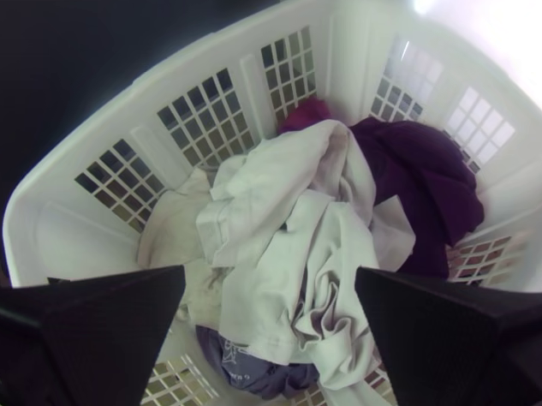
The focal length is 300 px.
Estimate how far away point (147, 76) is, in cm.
27.8
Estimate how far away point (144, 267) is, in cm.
41.4
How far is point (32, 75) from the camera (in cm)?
54.2
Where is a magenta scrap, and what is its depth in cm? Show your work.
Pixel: (306, 114)
Opposite edges: (280, 123), (326, 104)
Size in pixels = √((326 - 280)² + (123 - 104)²) = 50 px
True size ≈ 7.9 cm
Depth = focal length × true size / size in pixels = 300 × 7.9 / 50 = 47.4 cm
